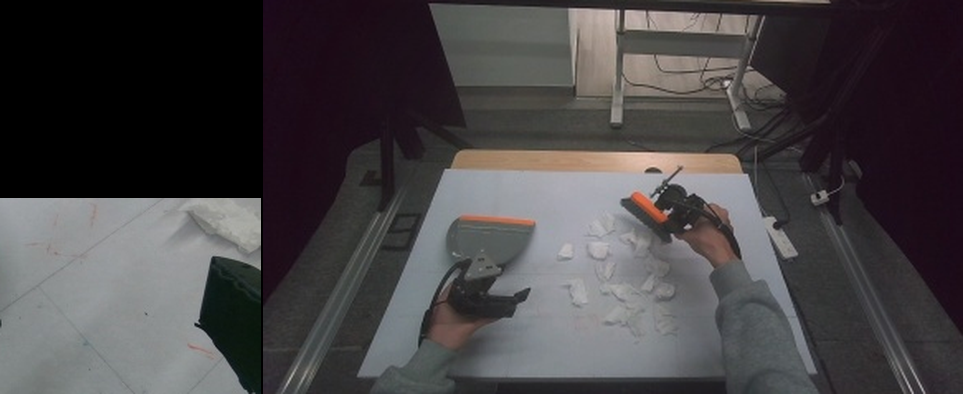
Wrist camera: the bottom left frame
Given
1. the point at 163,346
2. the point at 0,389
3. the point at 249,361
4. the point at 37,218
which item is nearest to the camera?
the point at 249,361

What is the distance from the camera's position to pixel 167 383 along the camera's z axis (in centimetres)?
14.8

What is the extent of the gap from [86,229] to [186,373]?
101mm

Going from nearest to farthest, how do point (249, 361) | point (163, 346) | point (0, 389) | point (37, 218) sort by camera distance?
point (249, 361) < point (0, 389) < point (163, 346) < point (37, 218)

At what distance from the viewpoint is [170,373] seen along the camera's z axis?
15.0 centimetres

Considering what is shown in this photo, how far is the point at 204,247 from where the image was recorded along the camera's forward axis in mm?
190

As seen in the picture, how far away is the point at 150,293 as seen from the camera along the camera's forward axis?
17.0 centimetres

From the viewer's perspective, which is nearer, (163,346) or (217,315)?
(217,315)

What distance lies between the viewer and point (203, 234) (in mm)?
194

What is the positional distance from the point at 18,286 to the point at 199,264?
10.4 centimetres

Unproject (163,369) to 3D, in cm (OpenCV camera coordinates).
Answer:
(1.5, 3.6, 15.1)

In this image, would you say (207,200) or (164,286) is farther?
(207,200)

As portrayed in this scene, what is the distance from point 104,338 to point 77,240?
0.210 ft

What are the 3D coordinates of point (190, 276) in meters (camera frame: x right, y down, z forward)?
(0.033, -0.011, 0.178)

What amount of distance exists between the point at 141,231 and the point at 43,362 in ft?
0.322

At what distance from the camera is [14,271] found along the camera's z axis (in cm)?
16.3

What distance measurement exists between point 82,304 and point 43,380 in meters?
0.045

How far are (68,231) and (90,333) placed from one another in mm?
67

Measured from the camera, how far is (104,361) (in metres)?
0.148

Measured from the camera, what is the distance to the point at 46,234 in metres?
0.178

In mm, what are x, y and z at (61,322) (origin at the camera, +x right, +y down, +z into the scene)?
(-36, 14, 154)

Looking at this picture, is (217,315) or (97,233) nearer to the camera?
(217,315)

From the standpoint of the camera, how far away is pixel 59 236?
0.586 ft
